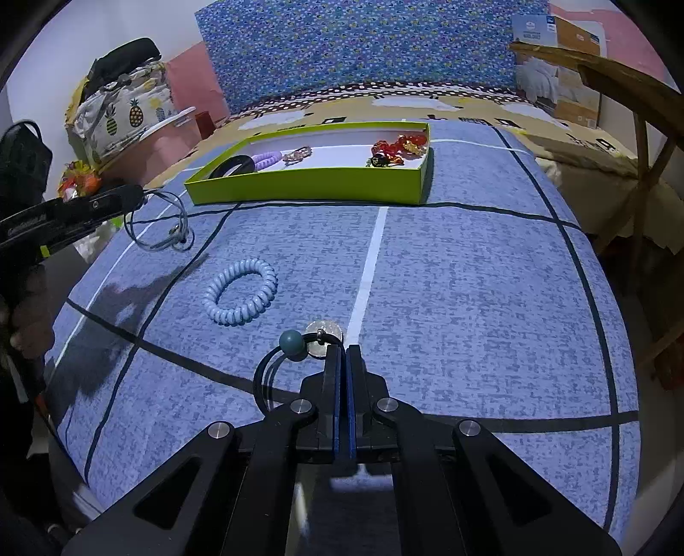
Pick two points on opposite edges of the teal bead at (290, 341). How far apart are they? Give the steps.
Actual size ≈ 1.4 cm
Endpoints: (284, 331), (298, 354)
Size in the image = √((298 − 284)² + (354 − 331)²) = 27 px
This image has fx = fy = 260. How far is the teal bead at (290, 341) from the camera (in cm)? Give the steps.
Depth = focal length × actual size ÷ size in the image = 260 × 1.4 ÷ 27 = 13.5 cm
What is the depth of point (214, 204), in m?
0.275
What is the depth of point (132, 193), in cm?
14.0
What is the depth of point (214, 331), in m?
0.152
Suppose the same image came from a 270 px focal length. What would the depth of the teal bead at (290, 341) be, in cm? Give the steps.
Depth = focal length × actual size ÷ size in the image = 270 × 1.4 ÷ 27 = 14.0 cm
